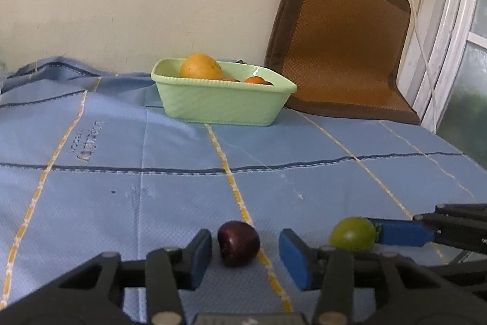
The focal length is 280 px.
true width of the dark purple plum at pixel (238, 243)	2 cm
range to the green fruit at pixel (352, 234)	17 cm
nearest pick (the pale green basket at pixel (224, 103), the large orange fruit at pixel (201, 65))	The pale green basket
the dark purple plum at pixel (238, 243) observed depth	15 cm
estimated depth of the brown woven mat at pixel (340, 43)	51 cm
